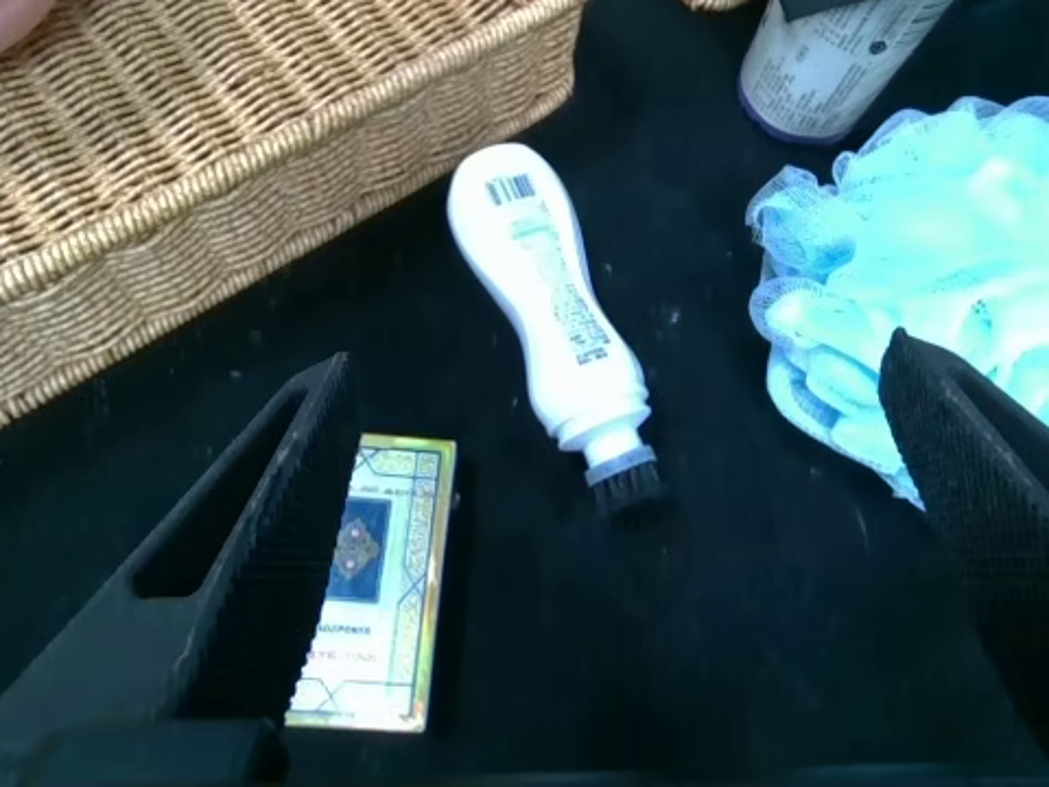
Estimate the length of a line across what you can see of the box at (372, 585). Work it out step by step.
True size ≈ 9.6 cm
Opposite edges: (358, 731), (388, 435)
Apparent size = √((388 - 358)² + (731 - 435)²) = 298 px
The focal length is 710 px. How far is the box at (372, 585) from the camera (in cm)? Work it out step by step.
Depth = focal length · true size / apparent size = 710 · 9.6 / 298 = 22.9 cm
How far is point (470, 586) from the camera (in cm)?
25.5
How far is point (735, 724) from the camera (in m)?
0.250
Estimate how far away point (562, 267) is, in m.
0.264
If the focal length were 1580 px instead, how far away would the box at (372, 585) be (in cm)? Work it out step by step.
Depth = focal length · true size / apparent size = 1580 · 9.6 / 298 = 50.9 cm
